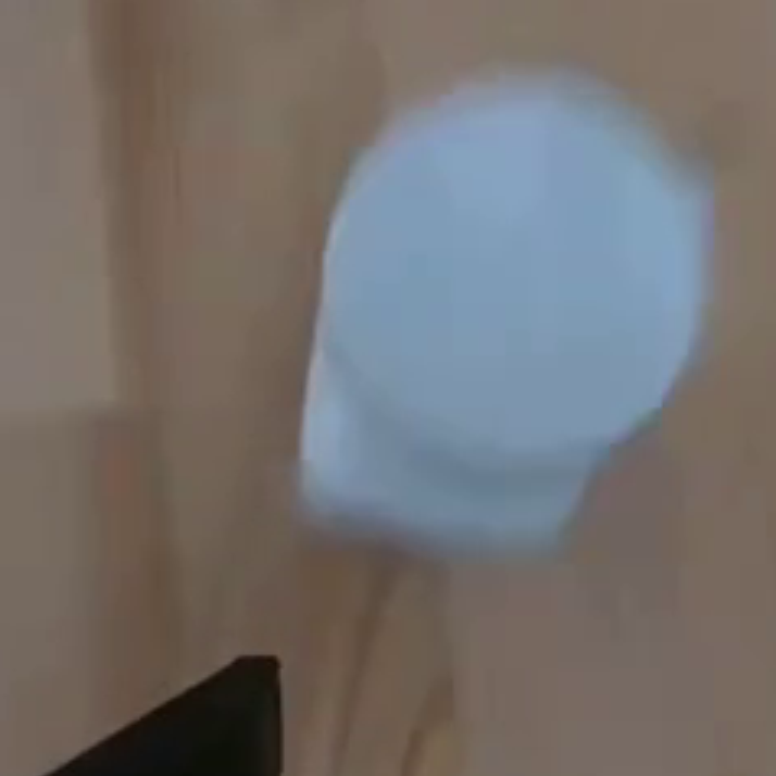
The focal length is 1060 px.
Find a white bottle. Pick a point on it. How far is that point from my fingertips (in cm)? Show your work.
Where the fingertips would meet: at (558, 720), depth: about 11.0 cm
White bottle: at (523, 226), depth: about 10.6 cm
Ahead = object depth - fingertip depth = 10.6 - 11.0 = -0.4 cm
Right of the fingertips: about -0.4 cm
Down from the fingertips: about -5.0 cm
Distance = sqrt(ahead^2 + right^2 + down^2) = sqrt((-0.4)^2 + (-0.4)^2 + (-5.0)^2) = 5.0 cm
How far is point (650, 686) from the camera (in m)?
0.197
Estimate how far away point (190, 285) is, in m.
0.186
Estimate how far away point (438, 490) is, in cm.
11.9
